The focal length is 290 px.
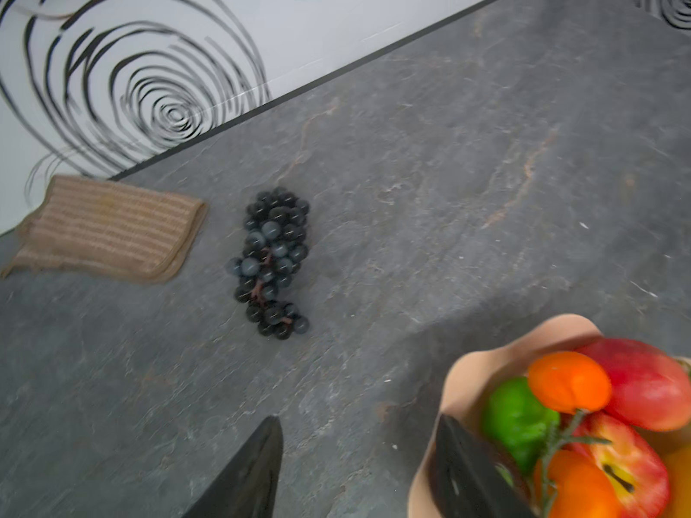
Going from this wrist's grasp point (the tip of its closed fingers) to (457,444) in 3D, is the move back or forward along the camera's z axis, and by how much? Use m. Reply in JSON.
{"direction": "back", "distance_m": 0.018}

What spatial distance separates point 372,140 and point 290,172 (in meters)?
0.123

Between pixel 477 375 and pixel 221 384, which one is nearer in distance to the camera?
pixel 477 375

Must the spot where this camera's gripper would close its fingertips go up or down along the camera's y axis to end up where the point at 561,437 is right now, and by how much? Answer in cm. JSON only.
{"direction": "down", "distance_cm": 5.8}

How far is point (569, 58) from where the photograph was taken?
42.0 centimetres

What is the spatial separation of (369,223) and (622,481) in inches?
11.54

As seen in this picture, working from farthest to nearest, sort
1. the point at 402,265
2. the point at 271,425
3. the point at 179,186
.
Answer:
the point at 179,186, the point at 402,265, the point at 271,425

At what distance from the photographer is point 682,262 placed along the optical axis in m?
0.285

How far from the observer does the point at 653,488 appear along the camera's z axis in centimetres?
16.8

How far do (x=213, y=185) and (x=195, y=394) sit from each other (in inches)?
10.10

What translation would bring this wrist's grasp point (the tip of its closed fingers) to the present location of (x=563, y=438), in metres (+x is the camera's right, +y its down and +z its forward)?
(0.140, 0.058, 0.088)

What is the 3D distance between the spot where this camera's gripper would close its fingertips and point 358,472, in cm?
21.0

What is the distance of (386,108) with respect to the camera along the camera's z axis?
1.417 ft

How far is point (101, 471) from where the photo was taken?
0.293m

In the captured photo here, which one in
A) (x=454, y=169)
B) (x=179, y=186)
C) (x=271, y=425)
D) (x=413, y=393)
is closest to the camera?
(x=271, y=425)

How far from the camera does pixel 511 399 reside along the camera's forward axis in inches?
8.12

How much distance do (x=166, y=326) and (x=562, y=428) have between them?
39.3 centimetres

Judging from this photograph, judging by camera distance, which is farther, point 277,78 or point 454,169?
point 277,78

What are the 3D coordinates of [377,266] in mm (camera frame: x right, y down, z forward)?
(38, 8, 335)

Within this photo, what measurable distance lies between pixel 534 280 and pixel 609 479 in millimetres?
170

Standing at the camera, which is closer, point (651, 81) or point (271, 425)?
point (271, 425)

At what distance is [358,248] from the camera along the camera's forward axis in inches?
13.66

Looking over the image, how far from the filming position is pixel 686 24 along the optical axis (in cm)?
44.3

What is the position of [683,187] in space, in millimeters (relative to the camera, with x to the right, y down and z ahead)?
(394, -78, 316)

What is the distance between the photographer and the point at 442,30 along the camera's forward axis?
0.485m

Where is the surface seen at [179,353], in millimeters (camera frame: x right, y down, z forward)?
(-182, 98, 329)

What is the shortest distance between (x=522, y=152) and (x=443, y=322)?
9.49 inches
